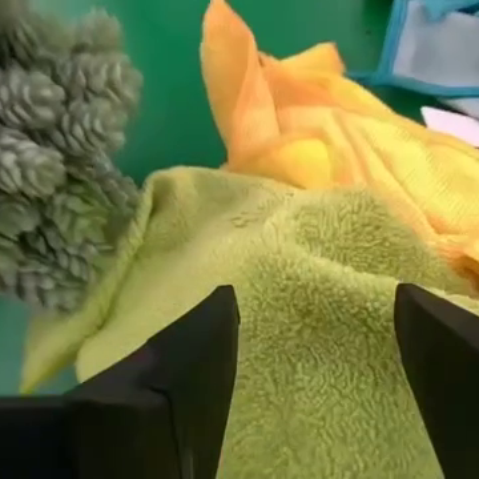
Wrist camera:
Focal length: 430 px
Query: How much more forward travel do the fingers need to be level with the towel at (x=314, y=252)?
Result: 2.3 cm
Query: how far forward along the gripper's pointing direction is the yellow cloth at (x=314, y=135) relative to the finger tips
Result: 8.9 cm
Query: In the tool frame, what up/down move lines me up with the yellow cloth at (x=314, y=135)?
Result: 3.3 cm up
